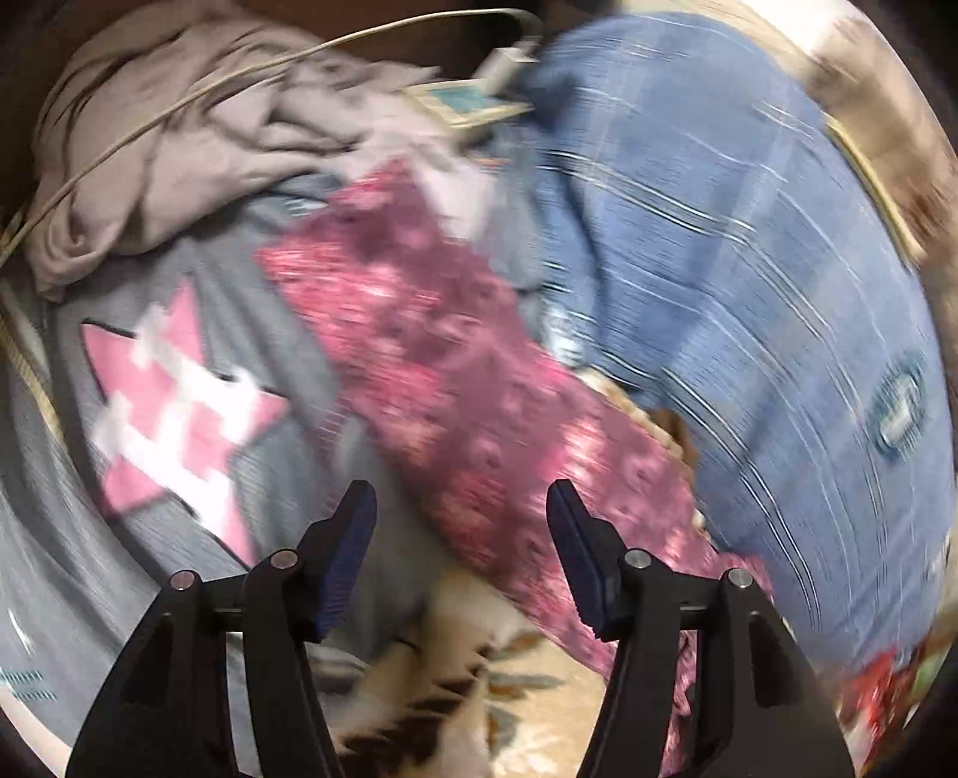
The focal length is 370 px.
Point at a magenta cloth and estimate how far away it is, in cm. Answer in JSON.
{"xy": [477, 417], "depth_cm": 16.6}
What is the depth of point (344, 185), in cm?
15.4
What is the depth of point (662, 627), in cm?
5.1
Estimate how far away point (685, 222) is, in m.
0.221
